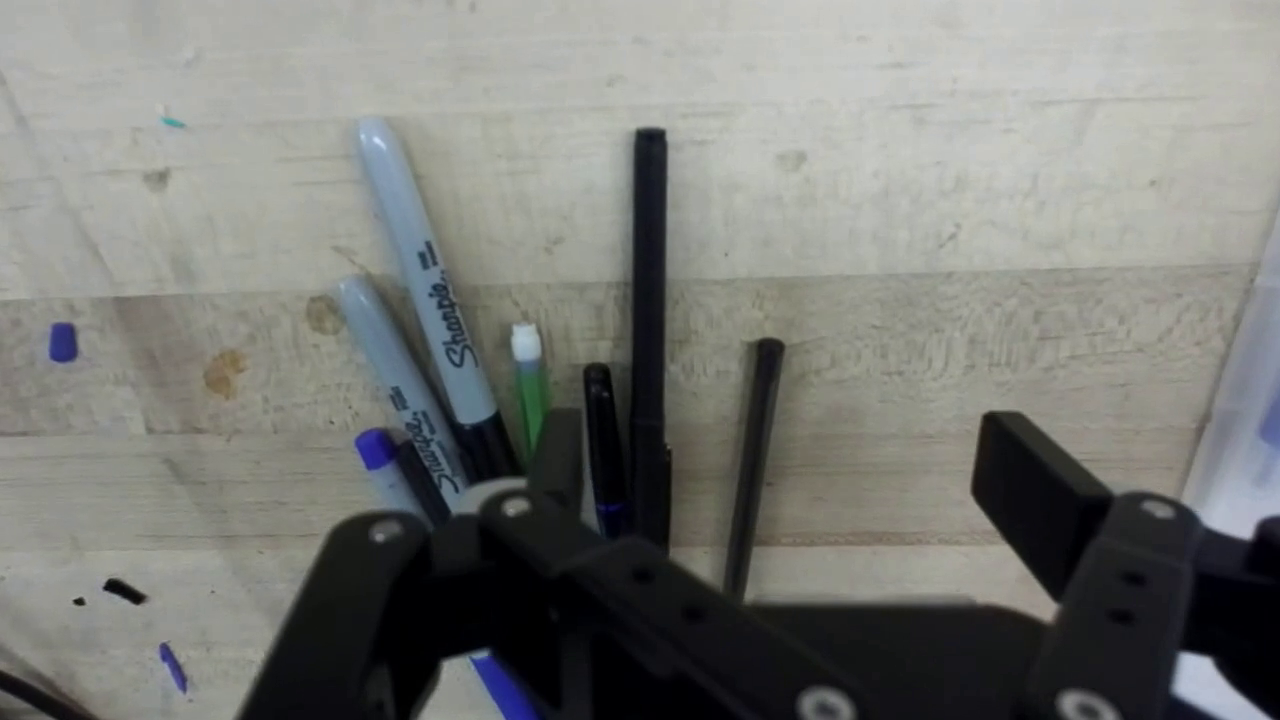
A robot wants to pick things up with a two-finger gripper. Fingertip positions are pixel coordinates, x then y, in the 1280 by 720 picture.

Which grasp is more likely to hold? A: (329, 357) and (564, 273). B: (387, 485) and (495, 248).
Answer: A

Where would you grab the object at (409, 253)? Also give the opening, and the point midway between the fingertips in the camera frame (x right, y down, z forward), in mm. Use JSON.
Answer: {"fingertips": [[337, 353], [553, 275]], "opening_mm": 69, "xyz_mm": [-57, -13, 207]}

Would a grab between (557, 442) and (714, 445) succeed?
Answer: Yes

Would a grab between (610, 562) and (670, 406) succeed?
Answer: No

